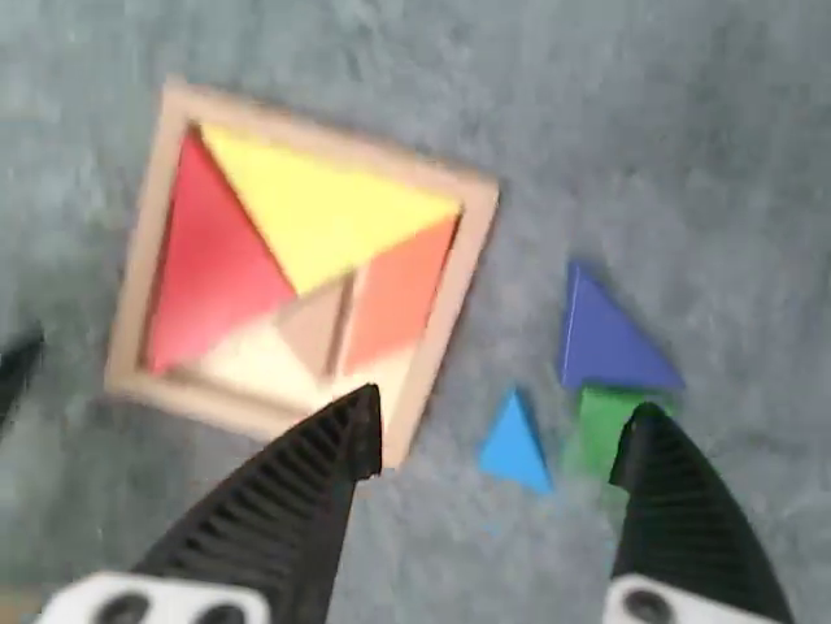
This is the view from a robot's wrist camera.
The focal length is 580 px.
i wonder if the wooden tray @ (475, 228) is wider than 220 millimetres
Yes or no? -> no
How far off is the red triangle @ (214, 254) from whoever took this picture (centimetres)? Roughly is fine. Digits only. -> 22
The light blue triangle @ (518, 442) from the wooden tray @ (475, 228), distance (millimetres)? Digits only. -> 86
